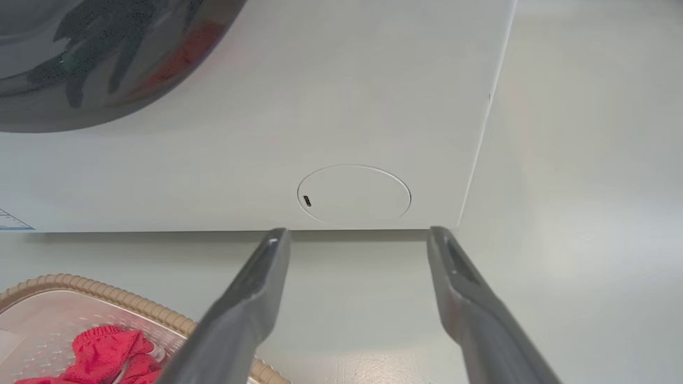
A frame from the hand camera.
Input: Estimate how far from the lens the point at (173, 148) is. (in mm) Answer in JSON.
Output: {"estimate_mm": 308}
Input: What's the 3D distance the point at (495, 29) to the point at (173, 148)? (in mm) Answer in JSON.
Output: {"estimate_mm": 261}
Input: How far is it from the point at (361, 283) over to the point at (362, 181)? (in mm) Answer in JSON.
Output: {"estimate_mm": 137}
Input: Would you say the point at (361, 283) lies more than 730 mm from where the camera is? Answer in JSON.
Output: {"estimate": false}
Input: The point at (438, 155) or the point at (495, 29): which one is farther away from the camera? Answer in JSON.
Output: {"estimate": "point at (438, 155)"}
